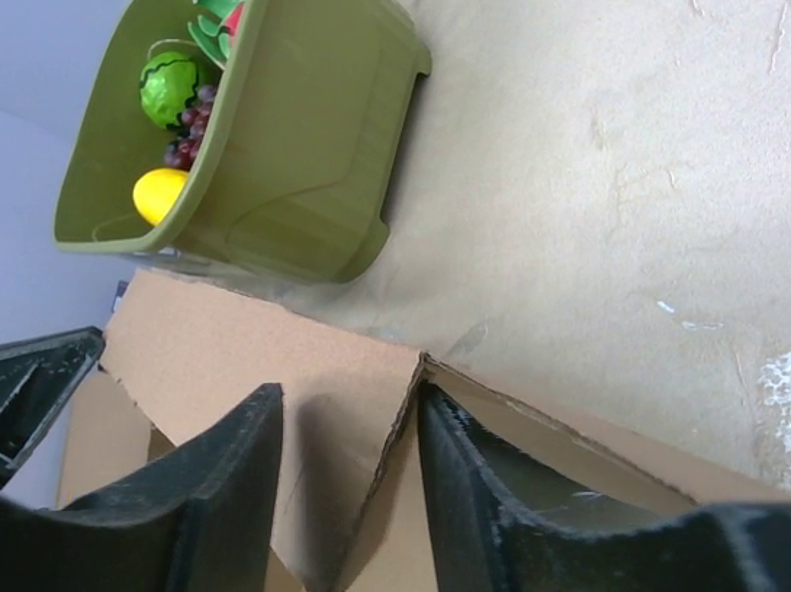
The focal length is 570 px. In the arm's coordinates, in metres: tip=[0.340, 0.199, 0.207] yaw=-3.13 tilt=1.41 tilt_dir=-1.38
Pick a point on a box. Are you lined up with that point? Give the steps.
Box: pixel (240, 347)
Where the gripper would land if lowered vertically: (347, 395)
Error right in the image: about -0.057 m
Error up in the image: about 0.032 m
Image right, in the arm's axes = (cos(yaw), sin(yaw)) = (cos(-3.13), sin(-3.13)) = (-1.000, -0.012)
Image up, in the arm's axes = (-sin(yaw), cos(yaw)) = (0.012, -1.000)
Move = error right * image right + error up * image up = -0.057 * (-1.000, -0.012) + 0.032 * (0.012, -1.000) = (0.057, -0.031) m
New position = tip + move = (0.340, 0.199) + (0.057, -0.031) = (0.397, 0.168) m
Length of the move = sqrt(0.057^2 + (-0.031)^2) = 0.065 m
Lined up (within 0.02 m)? 0.065 >= 0.02, so no
